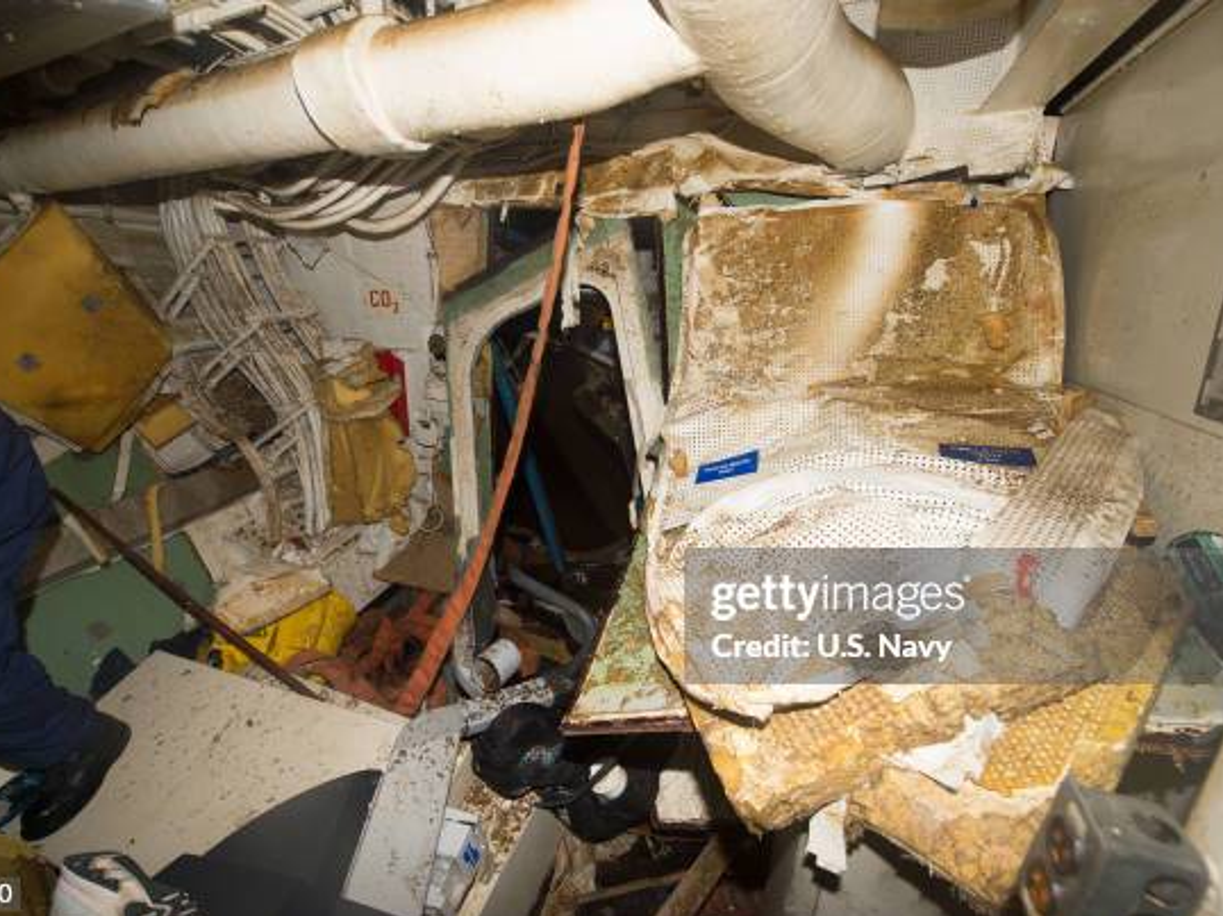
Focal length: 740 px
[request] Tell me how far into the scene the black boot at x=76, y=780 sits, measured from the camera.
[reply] 1.3 m.
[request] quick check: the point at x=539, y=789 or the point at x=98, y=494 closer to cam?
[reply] The point at x=539, y=789.
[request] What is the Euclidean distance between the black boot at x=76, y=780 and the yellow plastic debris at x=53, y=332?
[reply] 0.9 m.
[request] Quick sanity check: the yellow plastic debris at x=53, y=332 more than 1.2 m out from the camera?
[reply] Yes.
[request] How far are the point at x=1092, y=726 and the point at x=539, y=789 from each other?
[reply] 0.9 m.
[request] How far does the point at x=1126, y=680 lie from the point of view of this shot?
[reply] 0.8 m.
